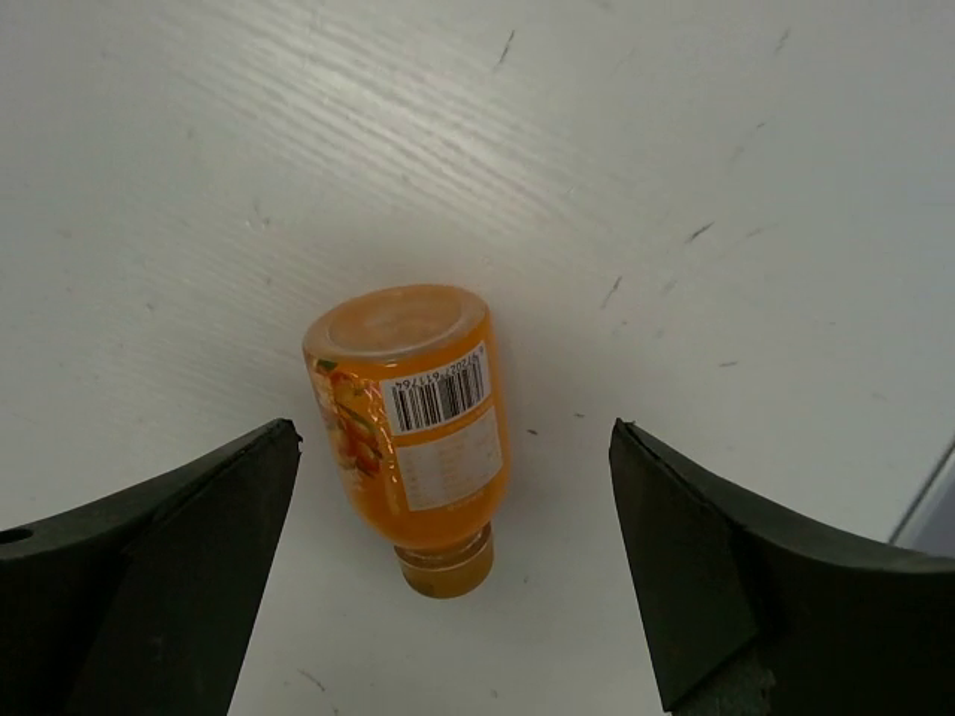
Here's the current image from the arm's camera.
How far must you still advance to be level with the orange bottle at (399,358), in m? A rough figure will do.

0.03 metres

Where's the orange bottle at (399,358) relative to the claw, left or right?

Left

